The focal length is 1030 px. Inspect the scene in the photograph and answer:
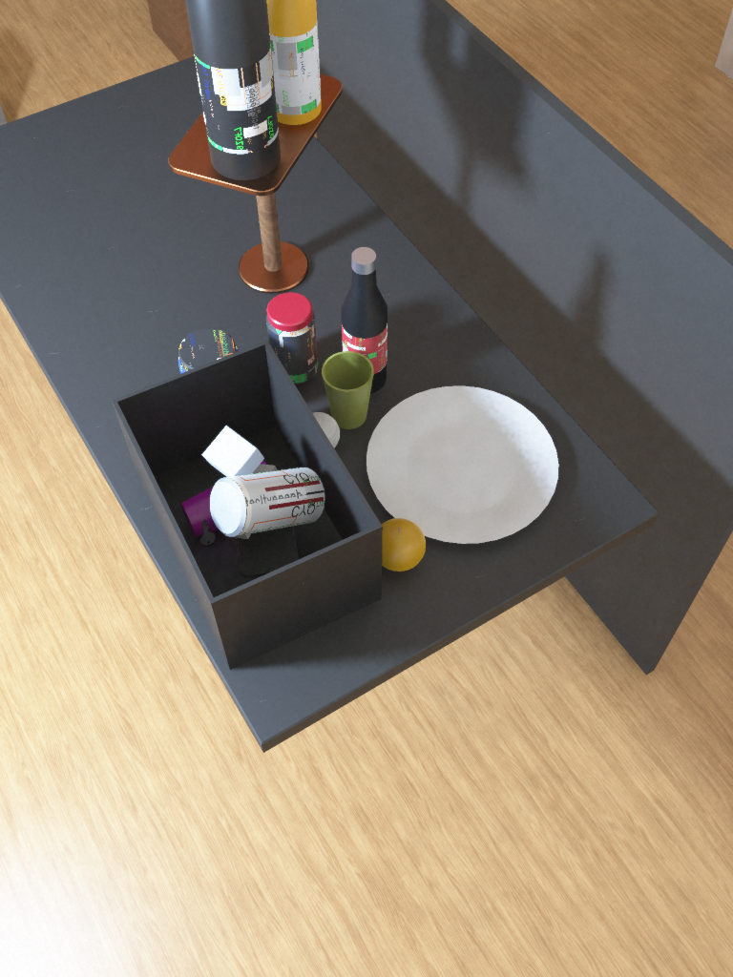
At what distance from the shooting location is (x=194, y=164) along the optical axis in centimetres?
129.8

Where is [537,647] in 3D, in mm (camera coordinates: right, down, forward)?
(332, 308, 2003)

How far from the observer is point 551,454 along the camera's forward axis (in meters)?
1.355

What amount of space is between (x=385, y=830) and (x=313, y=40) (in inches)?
50.21

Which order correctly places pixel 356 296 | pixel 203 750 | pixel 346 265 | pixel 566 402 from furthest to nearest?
pixel 203 750 → pixel 566 402 → pixel 346 265 → pixel 356 296

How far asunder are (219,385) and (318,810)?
2.942ft

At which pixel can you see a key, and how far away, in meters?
(207, 535), 1.244 meters

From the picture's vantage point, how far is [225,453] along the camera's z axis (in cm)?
119.6

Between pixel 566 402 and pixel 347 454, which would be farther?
pixel 566 402

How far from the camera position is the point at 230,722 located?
1.923 meters

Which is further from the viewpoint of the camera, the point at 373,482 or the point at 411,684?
the point at 411,684

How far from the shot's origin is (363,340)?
1.338 meters

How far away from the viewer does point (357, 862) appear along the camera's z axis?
5.852ft

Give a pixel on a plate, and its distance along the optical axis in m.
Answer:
(462, 464), 1.361 m

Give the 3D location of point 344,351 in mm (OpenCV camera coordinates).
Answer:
(-29, -179, 1351)

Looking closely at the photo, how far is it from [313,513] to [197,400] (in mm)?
220

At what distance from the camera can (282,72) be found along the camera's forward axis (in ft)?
4.188

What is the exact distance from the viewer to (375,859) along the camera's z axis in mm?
1786

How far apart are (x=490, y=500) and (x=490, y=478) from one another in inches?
1.34
